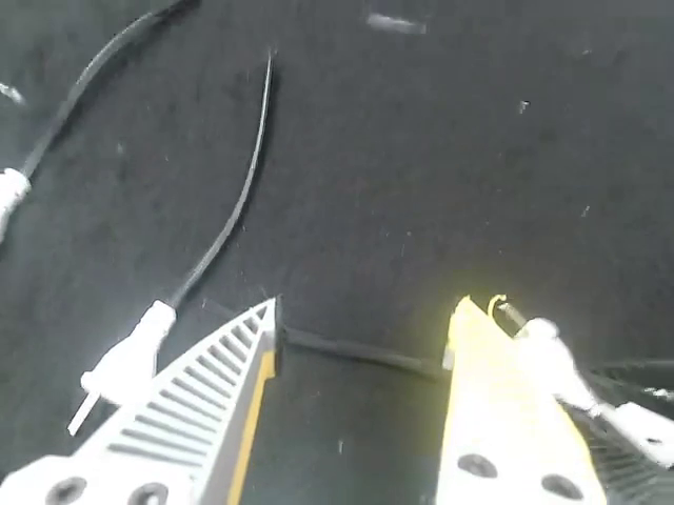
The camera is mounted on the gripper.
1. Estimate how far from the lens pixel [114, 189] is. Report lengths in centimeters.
21.3 cm.
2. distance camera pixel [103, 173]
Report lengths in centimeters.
Roughly 21.5 cm from the viewpoint.
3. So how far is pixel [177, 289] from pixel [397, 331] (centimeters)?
Looks like 9.3 cm.
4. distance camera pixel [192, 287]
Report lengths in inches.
It's about 7.8 in away.
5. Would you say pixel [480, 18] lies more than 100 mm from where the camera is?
Yes.
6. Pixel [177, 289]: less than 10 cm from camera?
No.
